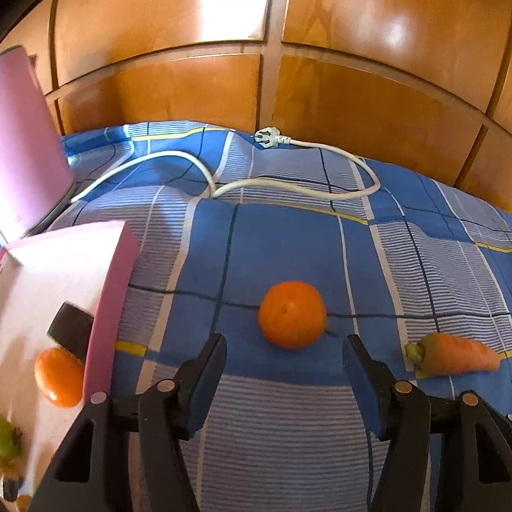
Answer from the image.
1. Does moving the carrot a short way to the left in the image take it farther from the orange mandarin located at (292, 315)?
no
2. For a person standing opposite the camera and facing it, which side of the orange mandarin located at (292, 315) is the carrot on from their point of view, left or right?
left
